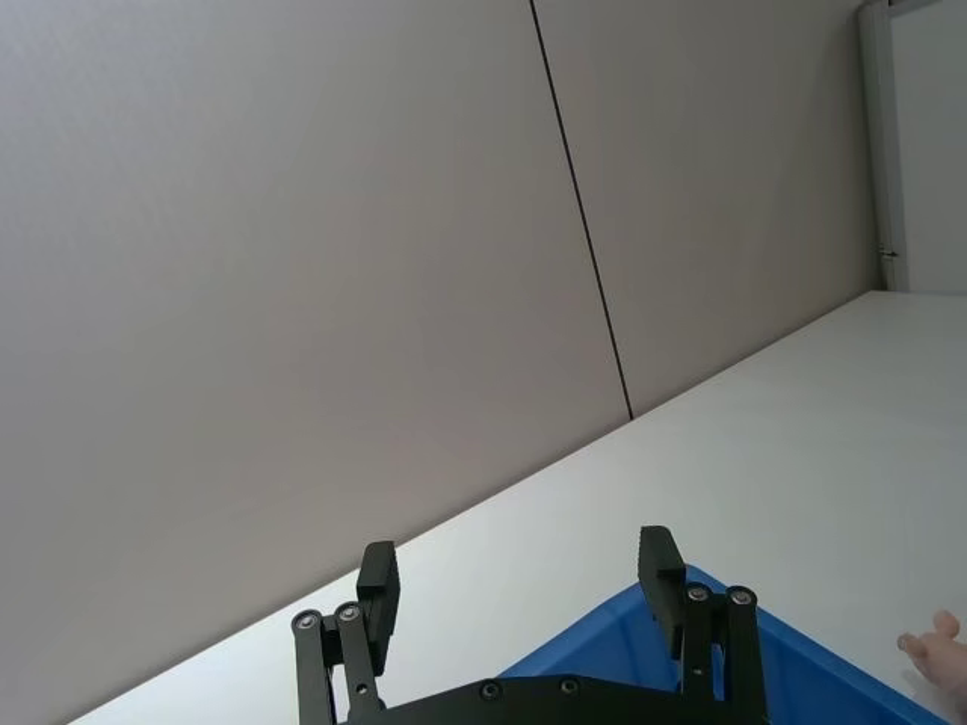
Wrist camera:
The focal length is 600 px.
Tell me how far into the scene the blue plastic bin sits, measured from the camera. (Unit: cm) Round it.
29 cm
